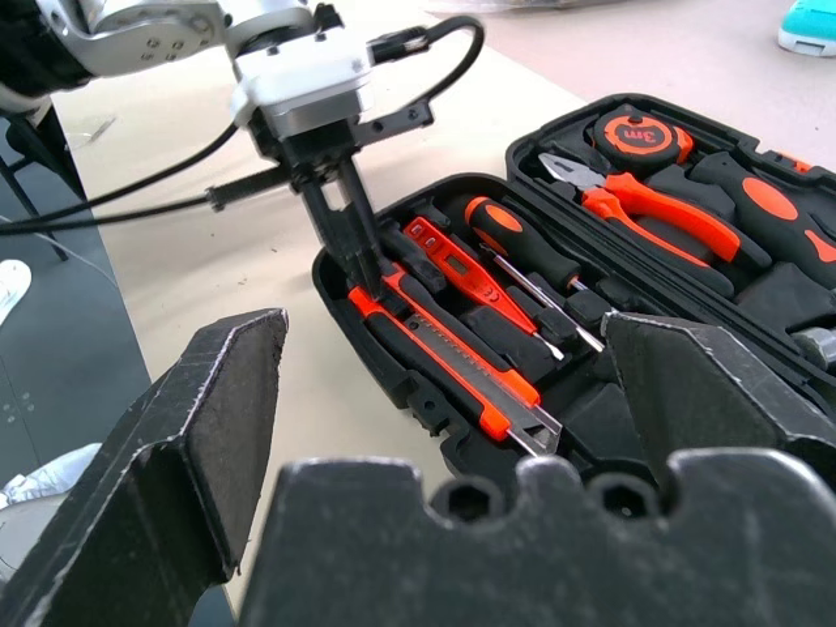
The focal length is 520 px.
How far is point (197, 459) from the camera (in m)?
0.06
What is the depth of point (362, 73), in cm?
21.1
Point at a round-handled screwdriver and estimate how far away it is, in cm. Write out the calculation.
Location: (521, 250)
Edge pixels: (510, 258), (532, 227)
Size in the image = √((532 - 510)² + (258 - 227)²) = 38 px
True size ≈ 2.2 cm
Depth = focal length × true size / size in the image = 520 × 2.2 / 38 = 30.1 cm
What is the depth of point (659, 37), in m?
0.50
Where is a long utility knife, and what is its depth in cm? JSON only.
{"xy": [451, 362], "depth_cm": 25.2}
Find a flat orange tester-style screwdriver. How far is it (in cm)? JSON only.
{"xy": [460, 271], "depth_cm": 29.2}
